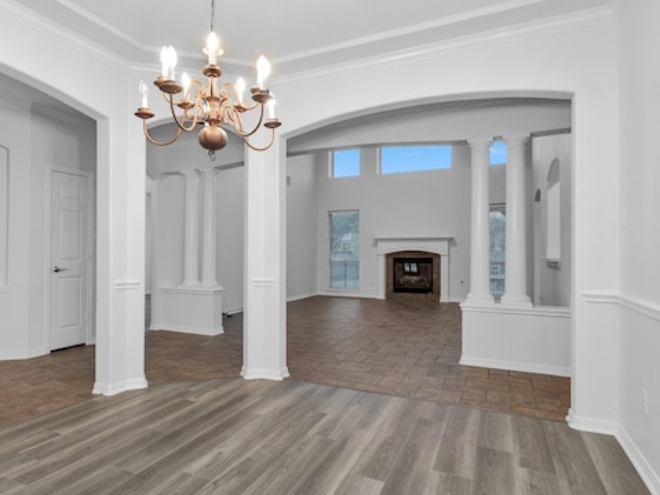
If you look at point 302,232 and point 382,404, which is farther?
point 302,232

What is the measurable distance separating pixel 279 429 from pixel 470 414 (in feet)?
4.42

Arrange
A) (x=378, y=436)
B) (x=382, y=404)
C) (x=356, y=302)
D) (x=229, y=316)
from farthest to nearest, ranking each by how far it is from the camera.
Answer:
(x=356, y=302)
(x=229, y=316)
(x=382, y=404)
(x=378, y=436)

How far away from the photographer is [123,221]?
3.33 m

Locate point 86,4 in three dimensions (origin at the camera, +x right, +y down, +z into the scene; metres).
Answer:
(-1.59, -1.58, 2.67)

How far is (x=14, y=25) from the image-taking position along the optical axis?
2.58 metres

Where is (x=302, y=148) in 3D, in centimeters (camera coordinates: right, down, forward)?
(-36, -121, 525)

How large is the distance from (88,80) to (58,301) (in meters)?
2.68

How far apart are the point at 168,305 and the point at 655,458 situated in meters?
5.49

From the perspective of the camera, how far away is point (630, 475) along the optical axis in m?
2.24

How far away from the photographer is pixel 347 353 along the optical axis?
4.77 m

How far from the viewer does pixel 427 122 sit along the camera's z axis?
188 inches

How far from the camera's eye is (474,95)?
3333 millimetres

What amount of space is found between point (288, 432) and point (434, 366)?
7.12 feet

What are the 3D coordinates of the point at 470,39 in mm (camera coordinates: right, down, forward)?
(1000, -1501, 3240)

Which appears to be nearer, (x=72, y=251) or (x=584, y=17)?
(x=584, y=17)

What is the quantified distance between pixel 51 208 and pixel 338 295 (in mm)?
7509

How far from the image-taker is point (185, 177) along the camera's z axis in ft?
20.3

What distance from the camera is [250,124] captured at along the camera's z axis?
3.85 m

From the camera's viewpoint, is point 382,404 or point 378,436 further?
point 382,404

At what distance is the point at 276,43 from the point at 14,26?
1753mm

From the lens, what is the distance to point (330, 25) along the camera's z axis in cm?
307

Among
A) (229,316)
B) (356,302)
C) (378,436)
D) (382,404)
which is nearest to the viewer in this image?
(378,436)
